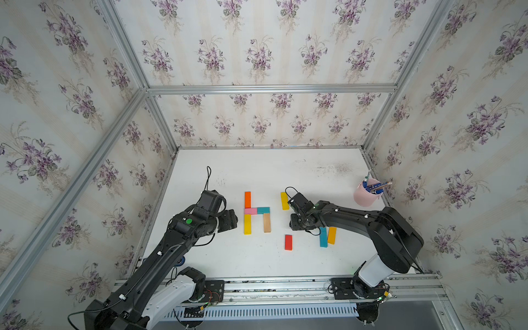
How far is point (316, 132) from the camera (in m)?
1.204
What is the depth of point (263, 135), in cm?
121.1
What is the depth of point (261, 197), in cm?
101.3
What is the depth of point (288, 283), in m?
0.774
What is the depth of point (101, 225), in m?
0.718
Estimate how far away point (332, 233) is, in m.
0.891
